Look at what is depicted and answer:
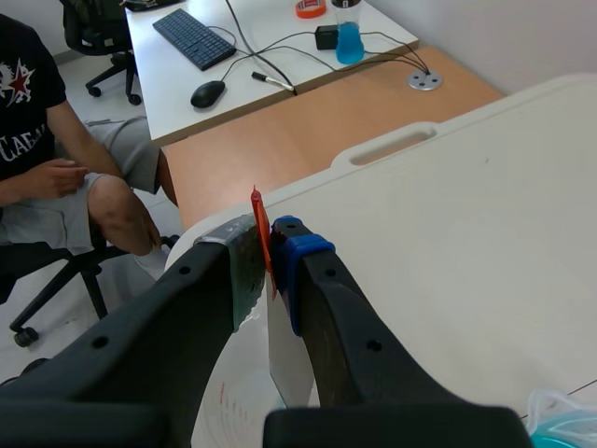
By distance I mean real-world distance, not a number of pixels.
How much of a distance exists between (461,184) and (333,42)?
67.6cm

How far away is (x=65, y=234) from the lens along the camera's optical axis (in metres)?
0.94

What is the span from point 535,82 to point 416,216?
0.52 m

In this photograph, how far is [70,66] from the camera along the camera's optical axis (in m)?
2.60

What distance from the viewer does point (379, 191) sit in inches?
14.13

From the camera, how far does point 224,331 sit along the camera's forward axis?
103 mm

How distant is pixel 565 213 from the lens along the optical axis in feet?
1.02

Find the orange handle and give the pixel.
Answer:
[255,208]

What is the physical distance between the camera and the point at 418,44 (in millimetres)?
879

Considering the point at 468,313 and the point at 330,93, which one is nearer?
the point at 468,313

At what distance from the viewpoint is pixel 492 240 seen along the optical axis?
0.31 m

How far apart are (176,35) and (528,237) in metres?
1.10

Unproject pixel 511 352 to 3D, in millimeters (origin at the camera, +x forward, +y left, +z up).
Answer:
(256, -147, -93)

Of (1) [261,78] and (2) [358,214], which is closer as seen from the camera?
(2) [358,214]

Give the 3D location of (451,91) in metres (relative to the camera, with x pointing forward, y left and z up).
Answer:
(0.759, -0.309, 0.272)

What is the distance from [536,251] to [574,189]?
0.08m

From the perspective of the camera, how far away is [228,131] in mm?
799

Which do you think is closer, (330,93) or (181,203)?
(181,203)
